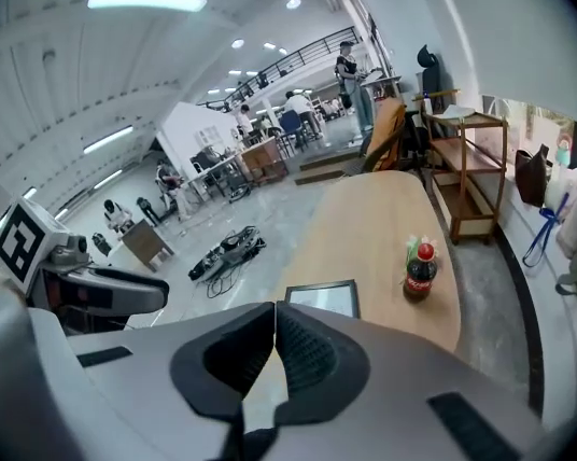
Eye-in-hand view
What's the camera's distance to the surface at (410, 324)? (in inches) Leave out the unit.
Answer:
12
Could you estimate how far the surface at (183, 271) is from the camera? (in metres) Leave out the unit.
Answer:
1.83
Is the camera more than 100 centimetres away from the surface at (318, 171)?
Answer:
Yes.
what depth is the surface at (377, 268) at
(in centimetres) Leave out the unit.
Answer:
44
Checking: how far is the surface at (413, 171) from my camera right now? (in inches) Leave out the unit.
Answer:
60
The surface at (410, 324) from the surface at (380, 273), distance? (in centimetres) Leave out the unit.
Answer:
16
